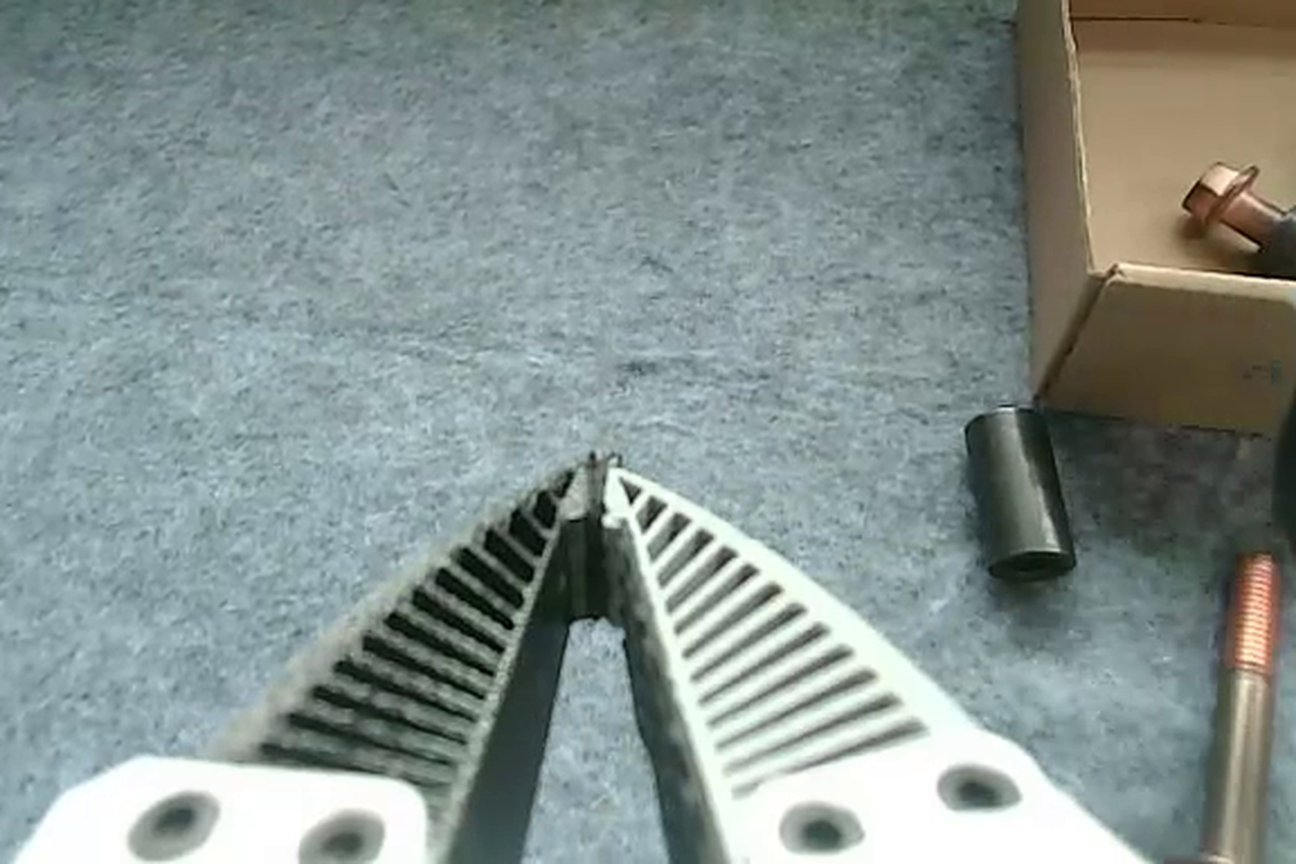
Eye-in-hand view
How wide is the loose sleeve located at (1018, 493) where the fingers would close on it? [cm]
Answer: Best guess: 1.7 cm.
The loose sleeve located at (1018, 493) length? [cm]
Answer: I'd guess 3.7 cm.
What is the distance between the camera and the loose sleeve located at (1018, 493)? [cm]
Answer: 21.3 cm, roughly.
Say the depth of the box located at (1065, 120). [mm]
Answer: 234 mm, roughly.
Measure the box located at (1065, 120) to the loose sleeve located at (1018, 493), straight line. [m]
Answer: It's about 0.087 m.
